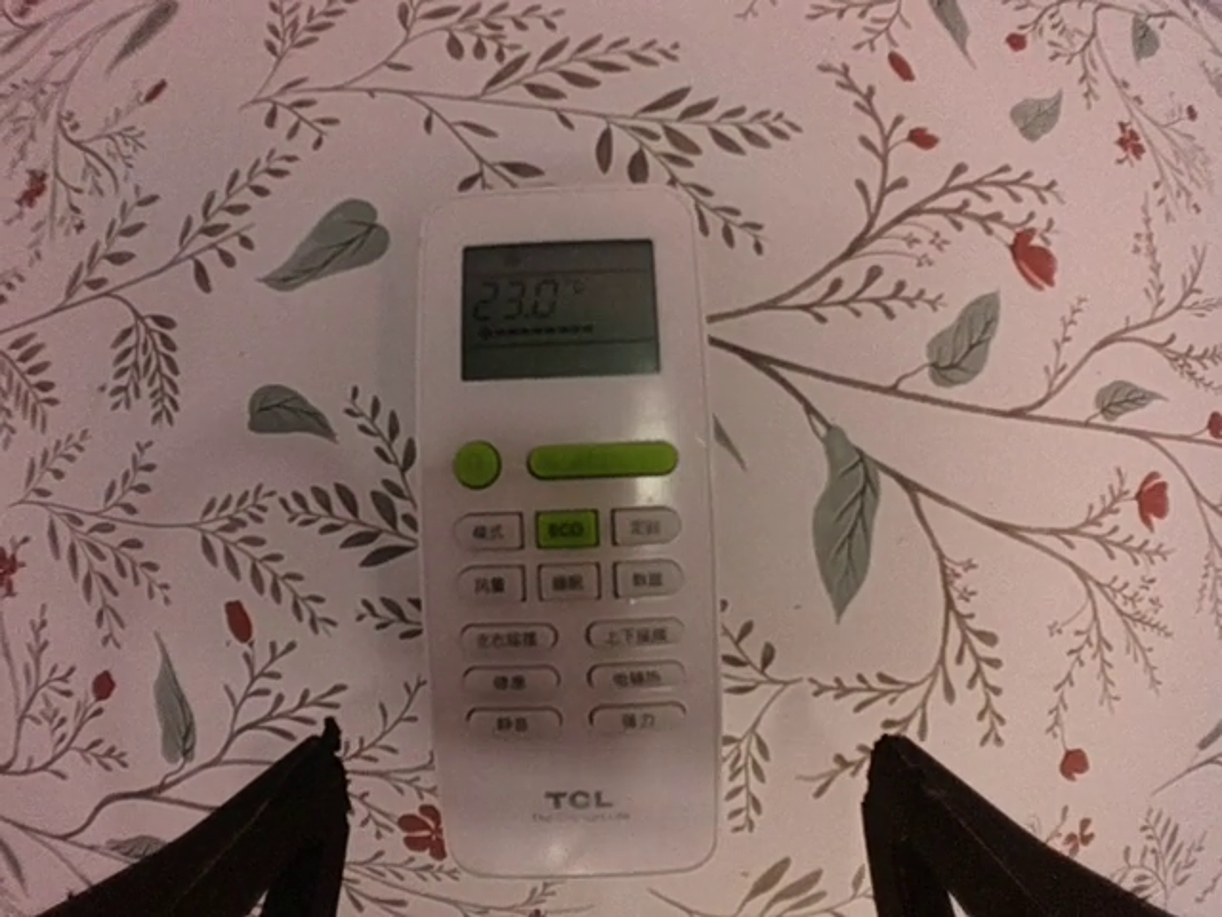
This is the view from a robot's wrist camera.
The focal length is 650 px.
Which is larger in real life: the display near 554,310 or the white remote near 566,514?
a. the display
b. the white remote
b

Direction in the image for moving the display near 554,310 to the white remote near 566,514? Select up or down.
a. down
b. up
a

